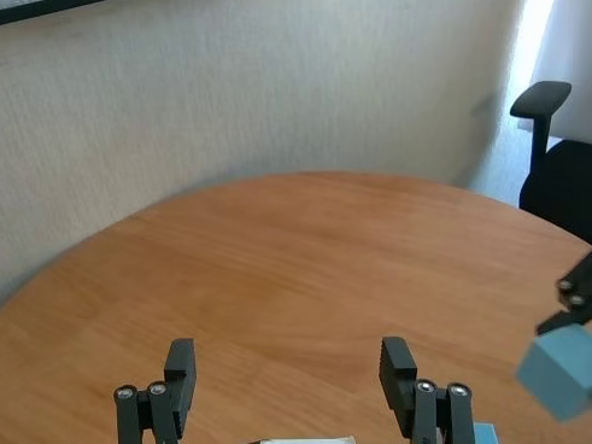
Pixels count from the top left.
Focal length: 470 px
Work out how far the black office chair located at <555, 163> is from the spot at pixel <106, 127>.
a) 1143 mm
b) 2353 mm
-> a) 1143 mm
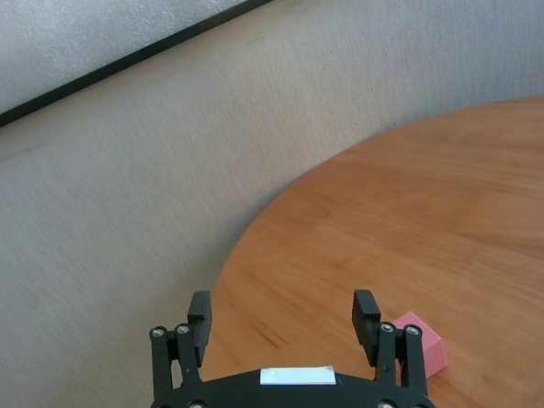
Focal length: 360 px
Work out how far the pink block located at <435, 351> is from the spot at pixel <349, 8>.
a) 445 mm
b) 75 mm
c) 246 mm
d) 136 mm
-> a) 445 mm
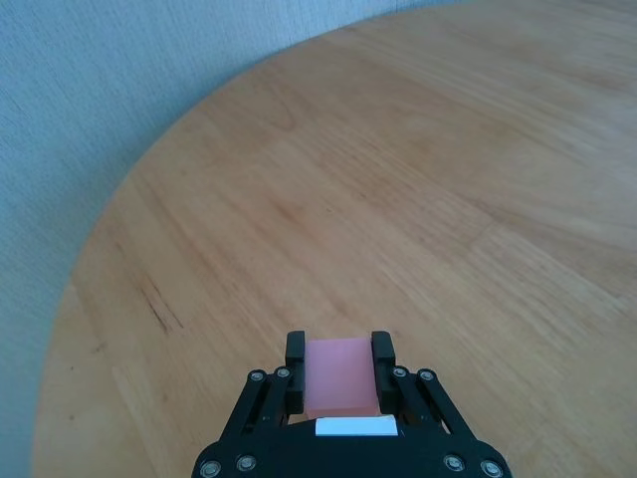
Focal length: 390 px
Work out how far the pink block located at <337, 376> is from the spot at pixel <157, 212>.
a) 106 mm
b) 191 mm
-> b) 191 mm
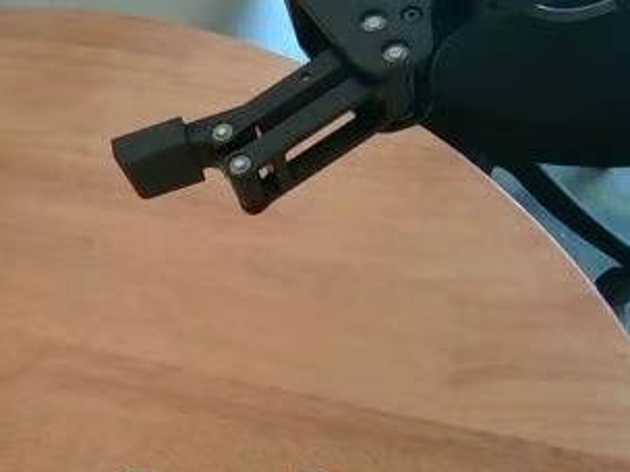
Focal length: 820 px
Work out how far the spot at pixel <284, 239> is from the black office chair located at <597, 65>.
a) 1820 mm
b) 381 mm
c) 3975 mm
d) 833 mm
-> d) 833 mm
